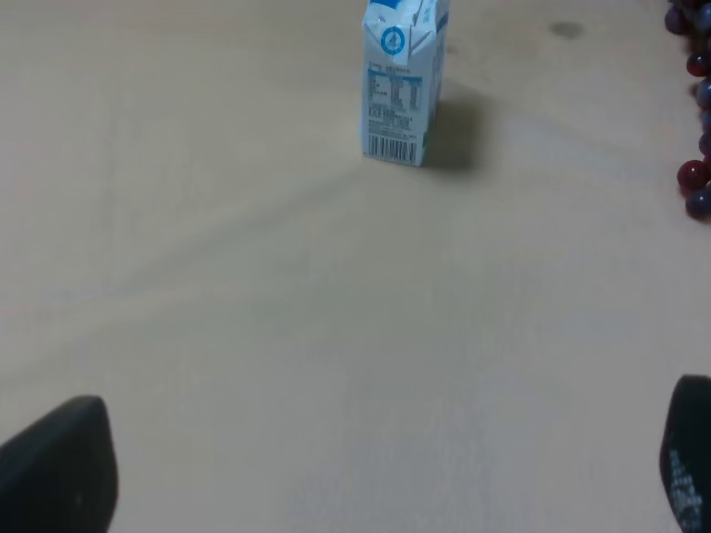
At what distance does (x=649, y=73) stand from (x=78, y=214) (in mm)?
409

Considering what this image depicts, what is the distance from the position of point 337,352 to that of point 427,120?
0.152 m

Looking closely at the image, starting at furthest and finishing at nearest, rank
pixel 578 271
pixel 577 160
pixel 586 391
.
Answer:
pixel 577 160 > pixel 578 271 > pixel 586 391

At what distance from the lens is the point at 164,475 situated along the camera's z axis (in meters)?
0.343

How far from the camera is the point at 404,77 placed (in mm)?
388

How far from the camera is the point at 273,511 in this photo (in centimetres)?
33.5

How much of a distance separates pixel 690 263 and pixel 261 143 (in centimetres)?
28.2

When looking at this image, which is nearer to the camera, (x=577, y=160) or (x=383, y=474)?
(x=383, y=474)

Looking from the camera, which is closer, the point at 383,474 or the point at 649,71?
the point at 383,474

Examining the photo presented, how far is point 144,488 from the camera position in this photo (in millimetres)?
340

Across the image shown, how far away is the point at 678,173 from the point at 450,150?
0.144 m

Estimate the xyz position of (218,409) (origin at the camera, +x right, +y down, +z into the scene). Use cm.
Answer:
(-7.3, 7.8, 36.2)

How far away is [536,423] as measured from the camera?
359 millimetres

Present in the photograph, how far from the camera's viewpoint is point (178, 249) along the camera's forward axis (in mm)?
415

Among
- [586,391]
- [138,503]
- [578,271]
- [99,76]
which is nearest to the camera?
[138,503]

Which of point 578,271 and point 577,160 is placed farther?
point 577,160

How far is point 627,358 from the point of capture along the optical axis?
0.380 m

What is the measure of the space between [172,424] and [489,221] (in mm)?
224

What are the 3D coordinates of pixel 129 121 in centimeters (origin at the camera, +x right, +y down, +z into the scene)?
(-15.5, -9.8, 46.9)

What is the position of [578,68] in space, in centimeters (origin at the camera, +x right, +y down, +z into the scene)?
(16.4, -14.3, 50.0)

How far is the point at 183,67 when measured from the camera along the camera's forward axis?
498 millimetres

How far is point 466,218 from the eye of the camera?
429 millimetres

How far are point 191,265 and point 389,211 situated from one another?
12.8cm
